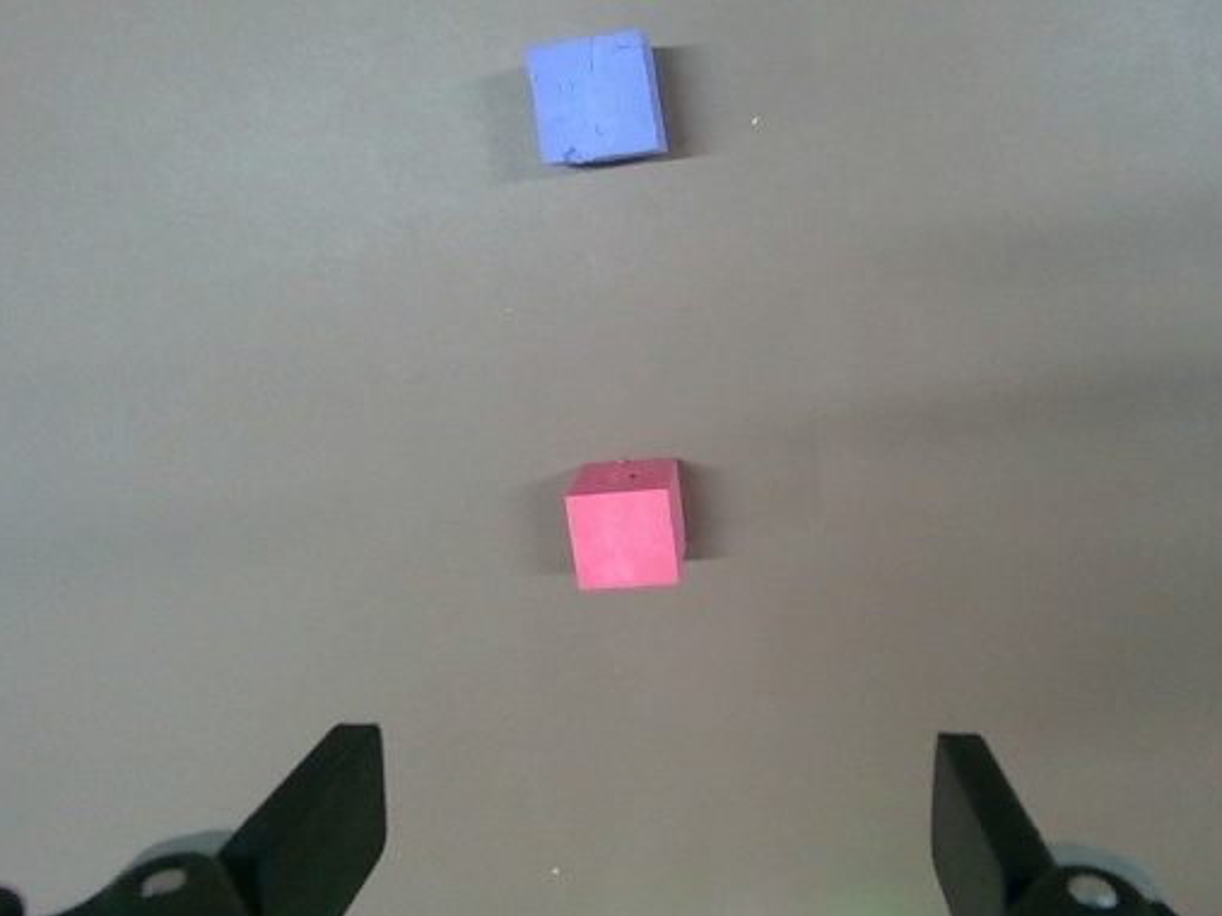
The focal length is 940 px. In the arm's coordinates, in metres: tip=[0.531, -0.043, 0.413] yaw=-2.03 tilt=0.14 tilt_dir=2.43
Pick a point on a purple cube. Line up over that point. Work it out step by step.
Purple cube: at (594, 97)
Where the gripper would land: (725, 381)
Offset right in the picture ≈ -0.062 m
Offset up in the picture ≈ 0.159 m
Picture right, in the arm's axes = (cos(yaw), sin(yaw)) = (cos(-2.03), sin(-2.03)) = (-0.443, -0.896)
Picture up, in the arm's axes = (-sin(yaw), cos(yaw)) = (0.896, -0.443)
Move = offset right · picture right + offset up · picture up = -0.062 · (-0.443, -0.896) + 0.159 · (0.896, -0.443) = (0.170, -0.015) m
Target = tip + move = (0.531, -0.043) + (0.170, -0.015) = (0.701, -0.058) m
Distance to move = √(0.170² + (-0.015)²) = 0.171 m
Lined up already (within 0.02 m)? 0.171 ≥ 0.02, so no
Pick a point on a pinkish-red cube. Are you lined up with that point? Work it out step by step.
Pinkish-red cube: at (623, 526)
Where the gripper would land: (725, 381)
Offset right in the picture ≈ -0.059 m
Offset up in the picture ≈ -0.075 m
Picture right, in the arm's axes = (cos(yaw), sin(yaw)) = (cos(-2.03), sin(-2.03)) = (-0.443, -0.896)
Picture up, in the arm's axes = (-sin(yaw), cos(yaw)) = (0.896, -0.443)
Move = offset right · picture right + offset up · picture up = -0.059 · (-0.443, -0.896) + (-0.075) · (0.896, -0.443) = (-0.041, 0.086) m
Target = tip + move = (0.531, -0.043) + (-0.041, 0.086) = (0.490, 0.043) m
Distance to move = √((-0.041)² + 0.086²) = 0.095 m
Lined up (within 0.02 m)? 0.095 ≥ 0.02, so no
